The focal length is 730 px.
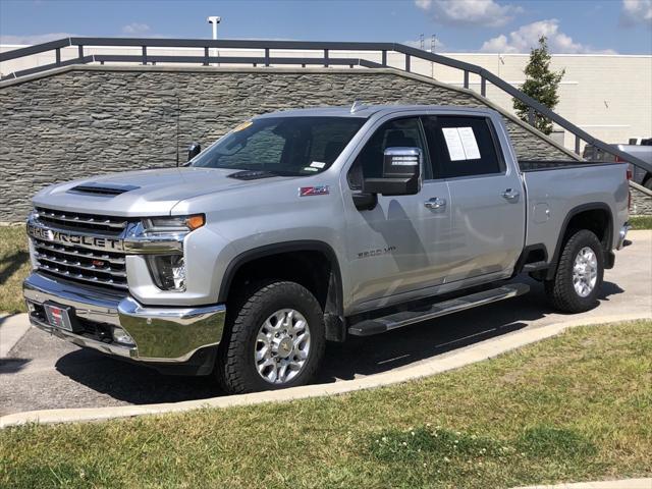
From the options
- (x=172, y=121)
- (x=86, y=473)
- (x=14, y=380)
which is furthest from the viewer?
(x=172, y=121)

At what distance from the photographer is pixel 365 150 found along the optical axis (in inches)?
214

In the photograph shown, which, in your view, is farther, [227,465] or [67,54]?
[67,54]

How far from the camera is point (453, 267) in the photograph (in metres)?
6.03

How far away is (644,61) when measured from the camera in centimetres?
3925

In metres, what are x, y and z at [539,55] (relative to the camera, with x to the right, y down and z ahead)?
(9.19, -8.13, 31.48)

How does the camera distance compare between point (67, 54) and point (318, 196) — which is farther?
point (67, 54)

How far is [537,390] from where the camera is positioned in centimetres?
484

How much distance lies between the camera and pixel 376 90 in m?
15.5

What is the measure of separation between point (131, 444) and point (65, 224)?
1677 mm

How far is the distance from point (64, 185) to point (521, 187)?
12.7 feet

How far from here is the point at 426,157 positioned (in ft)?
19.4

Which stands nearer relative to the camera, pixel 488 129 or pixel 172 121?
pixel 488 129

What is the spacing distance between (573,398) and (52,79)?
12.0 metres

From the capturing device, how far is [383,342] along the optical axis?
6645 millimetres

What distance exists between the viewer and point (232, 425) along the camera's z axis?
13.5 feet

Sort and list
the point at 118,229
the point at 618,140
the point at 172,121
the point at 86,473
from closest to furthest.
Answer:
1. the point at 86,473
2. the point at 118,229
3. the point at 172,121
4. the point at 618,140

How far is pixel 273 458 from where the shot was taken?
3.72 m

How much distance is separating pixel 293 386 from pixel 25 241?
7.48 metres

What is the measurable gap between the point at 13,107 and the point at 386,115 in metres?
10.3

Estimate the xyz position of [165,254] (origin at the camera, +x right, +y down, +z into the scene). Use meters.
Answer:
(-0.94, 0.06, 4.30)

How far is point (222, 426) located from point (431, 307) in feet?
7.71

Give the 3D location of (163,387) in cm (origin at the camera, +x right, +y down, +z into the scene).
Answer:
(-120, 105, 539)
